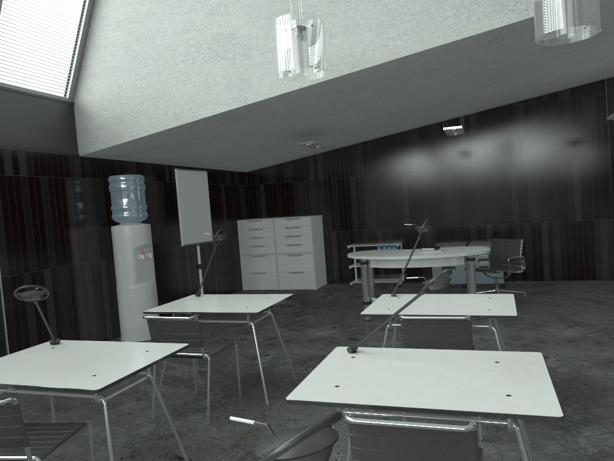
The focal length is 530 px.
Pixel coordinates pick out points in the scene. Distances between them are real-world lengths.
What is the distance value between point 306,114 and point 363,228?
3.28 meters

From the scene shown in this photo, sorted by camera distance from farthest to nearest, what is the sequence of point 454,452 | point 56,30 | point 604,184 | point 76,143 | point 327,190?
point 327,190 > point 604,184 > point 76,143 > point 56,30 > point 454,452

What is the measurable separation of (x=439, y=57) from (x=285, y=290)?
4.88 metres

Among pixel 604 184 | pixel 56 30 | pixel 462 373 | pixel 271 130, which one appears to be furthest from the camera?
pixel 604 184

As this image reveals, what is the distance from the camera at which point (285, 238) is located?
8508mm

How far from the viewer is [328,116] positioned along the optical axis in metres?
6.13

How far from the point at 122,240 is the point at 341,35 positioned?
3036mm

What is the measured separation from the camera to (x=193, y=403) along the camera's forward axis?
375cm

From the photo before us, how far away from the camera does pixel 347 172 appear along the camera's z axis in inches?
344

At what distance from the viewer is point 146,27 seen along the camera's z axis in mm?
5187

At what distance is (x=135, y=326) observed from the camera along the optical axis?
5657 millimetres

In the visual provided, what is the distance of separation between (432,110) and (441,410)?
5.92 metres

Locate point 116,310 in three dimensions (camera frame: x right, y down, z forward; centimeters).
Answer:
(-212, 88, 592)

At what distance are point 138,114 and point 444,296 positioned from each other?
3.44m

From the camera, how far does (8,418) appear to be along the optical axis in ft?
6.56

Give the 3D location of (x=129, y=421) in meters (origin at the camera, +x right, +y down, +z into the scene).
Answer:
(-1.17, 1.26, 3.49)

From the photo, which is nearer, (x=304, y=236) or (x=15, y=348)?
(x=15, y=348)

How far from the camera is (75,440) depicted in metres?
3.25

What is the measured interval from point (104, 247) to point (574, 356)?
467cm

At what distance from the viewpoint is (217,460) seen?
9.46 ft

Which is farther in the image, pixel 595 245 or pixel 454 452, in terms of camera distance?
pixel 595 245

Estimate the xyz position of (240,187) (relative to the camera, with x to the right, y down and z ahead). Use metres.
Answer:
(-1.13, -0.73, 9.06)

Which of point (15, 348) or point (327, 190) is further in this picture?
point (327, 190)
